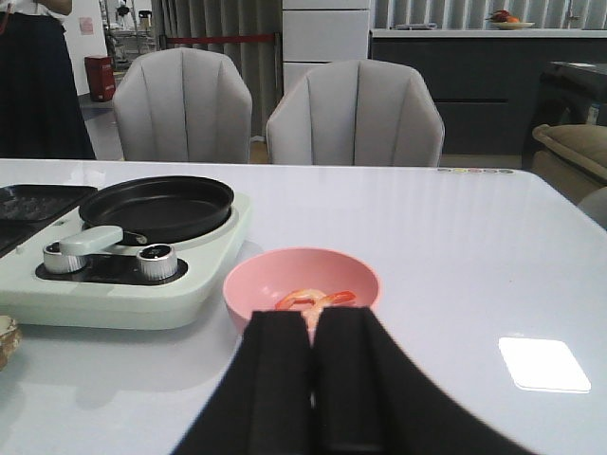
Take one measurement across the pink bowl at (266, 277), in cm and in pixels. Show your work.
Real size ≈ 13.4 cm
Edge pixels: (224, 297), (372, 269)
Size in the image = √((372 − 224)² + (297 − 269)²) = 151 px
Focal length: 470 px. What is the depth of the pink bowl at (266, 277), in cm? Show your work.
Depth = focal length × real size ÷ size in the image = 470 × 13.4 ÷ 151 = 41.7 cm
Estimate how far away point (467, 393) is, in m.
0.360
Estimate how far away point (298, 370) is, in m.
0.089
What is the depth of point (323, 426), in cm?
7.9
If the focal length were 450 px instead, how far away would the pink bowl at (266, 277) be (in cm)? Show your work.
Depth = focal length × real size ÷ size in the image = 450 × 13.4 ÷ 151 = 39.9 cm
